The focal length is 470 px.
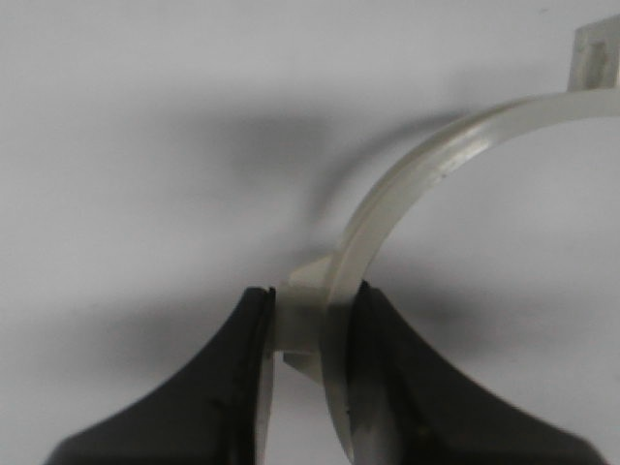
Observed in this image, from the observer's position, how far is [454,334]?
0.593 feet

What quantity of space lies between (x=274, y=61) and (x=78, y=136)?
69mm

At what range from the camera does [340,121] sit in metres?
0.169

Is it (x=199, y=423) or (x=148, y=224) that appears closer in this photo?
(x=199, y=423)

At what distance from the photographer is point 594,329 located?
18.9 centimetres

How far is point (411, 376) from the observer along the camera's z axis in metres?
0.078

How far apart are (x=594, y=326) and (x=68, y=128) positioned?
207 mm

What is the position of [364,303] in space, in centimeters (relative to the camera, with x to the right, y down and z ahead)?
(1.2, 2.1, 10.9)

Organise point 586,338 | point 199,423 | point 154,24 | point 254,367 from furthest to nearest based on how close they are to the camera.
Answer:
point 586,338 > point 154,24 > point 254,367 > point 199,423

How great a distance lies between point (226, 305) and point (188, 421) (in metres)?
0.106

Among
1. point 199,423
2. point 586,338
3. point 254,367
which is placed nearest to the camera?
point 199,423

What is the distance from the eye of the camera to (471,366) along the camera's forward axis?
0.597 feet

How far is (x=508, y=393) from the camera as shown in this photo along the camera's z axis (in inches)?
7.25

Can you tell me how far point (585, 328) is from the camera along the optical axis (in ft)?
0.617

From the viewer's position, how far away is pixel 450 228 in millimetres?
177

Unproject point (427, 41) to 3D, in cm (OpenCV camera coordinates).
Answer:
(4.2, -6.0, 17.0)

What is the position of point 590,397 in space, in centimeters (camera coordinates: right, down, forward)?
(11.1, 7.4, 19.0)

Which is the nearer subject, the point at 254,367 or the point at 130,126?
the point at 254,367

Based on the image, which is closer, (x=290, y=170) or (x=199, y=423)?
(x=199, y=423)

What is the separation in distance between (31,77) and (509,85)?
164 mm

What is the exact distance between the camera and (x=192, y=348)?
0.169 metres

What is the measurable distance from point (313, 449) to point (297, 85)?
13.3 cm
